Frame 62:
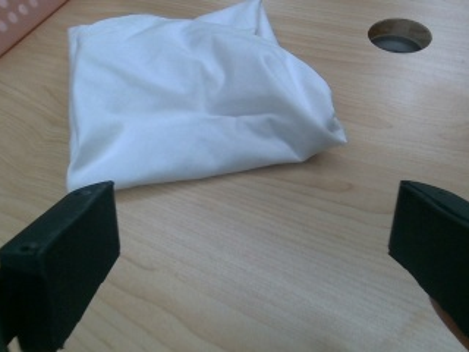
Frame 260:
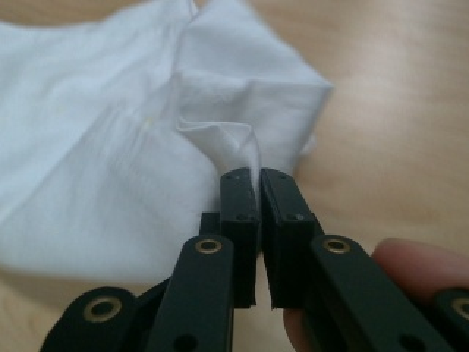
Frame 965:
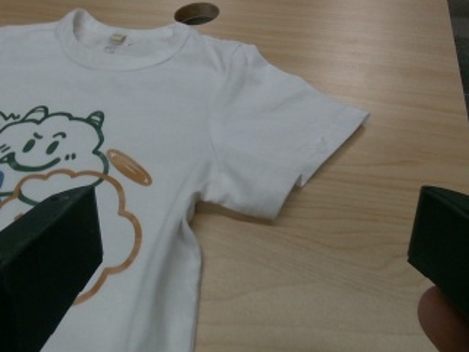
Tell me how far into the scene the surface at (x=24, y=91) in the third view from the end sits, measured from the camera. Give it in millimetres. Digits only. 282
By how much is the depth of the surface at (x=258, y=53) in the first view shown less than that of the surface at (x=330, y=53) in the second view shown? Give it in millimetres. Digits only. 55
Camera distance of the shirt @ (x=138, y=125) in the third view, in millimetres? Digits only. 247
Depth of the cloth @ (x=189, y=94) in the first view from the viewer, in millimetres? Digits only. 219
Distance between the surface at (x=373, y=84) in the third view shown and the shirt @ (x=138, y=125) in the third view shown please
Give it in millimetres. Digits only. 188
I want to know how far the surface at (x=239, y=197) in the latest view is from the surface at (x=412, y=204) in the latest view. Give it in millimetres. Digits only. 104
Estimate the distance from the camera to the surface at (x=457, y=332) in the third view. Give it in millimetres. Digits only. 76
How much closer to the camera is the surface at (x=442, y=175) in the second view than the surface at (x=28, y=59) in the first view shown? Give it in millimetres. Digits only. 125
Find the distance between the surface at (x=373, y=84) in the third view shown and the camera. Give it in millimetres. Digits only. 255
